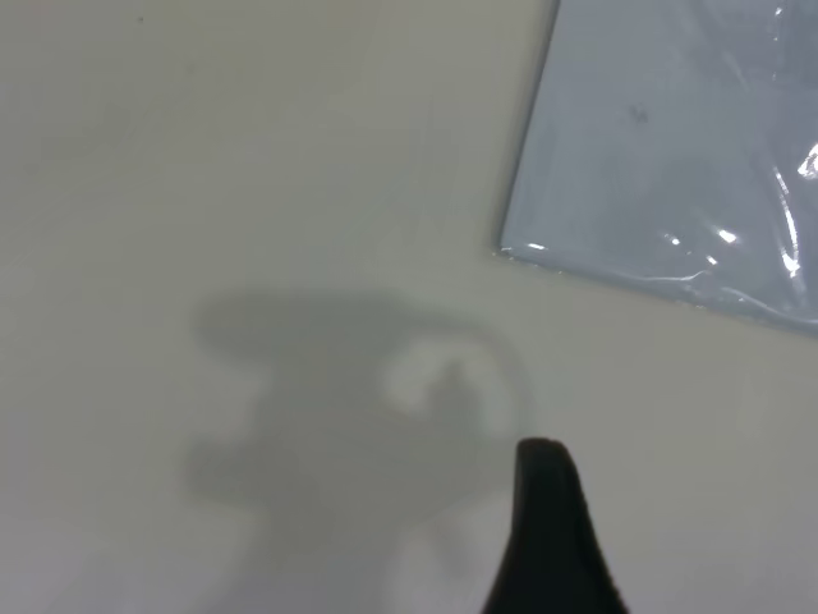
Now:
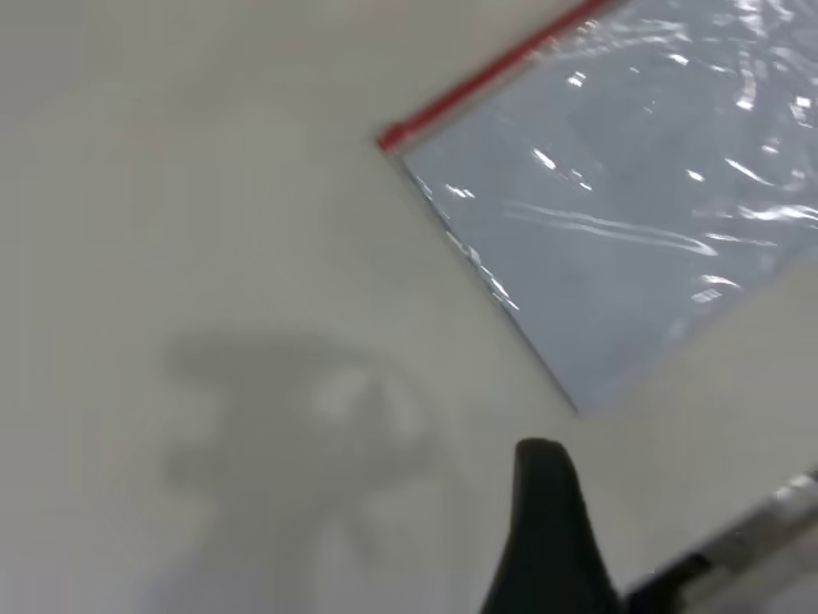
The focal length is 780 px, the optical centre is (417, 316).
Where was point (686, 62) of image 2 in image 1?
out of view
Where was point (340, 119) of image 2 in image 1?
[472, 113]
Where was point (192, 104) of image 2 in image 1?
[278, 89]
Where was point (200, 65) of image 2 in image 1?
[290, 37]
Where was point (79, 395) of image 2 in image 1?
[118, 477]
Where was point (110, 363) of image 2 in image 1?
[160, 435]
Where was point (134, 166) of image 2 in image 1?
[200, 171]
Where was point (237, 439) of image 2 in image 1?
[322, 541]
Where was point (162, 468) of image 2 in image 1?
[224, 578]
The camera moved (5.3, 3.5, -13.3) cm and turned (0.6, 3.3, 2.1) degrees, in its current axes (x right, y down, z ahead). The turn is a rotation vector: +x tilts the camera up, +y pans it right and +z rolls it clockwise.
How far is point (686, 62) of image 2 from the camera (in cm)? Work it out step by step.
Same point in image 1: out of view, so can't triangulate
Estimated depth ≈ 56.9 cm
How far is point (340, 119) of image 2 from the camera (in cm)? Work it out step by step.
Same point in image 1: (472, 113)
Lens distortion: small
Without the rotation = (472, 113) rotated by (-0.6, -3.3, -2.1) degrees = (420, 121)
Shift in x = 420 - 340 = 80 px
Pixels from centre = 420 - 417 = 3 px
Depth = (focal length × move right - pixels from centre × move ahead) / shift = (780 × 5.3 - 3 × (-13.3)) / 80 = (4134 - (-39.9)) / 80 = 4173.9 / 80 = 52.2 cm
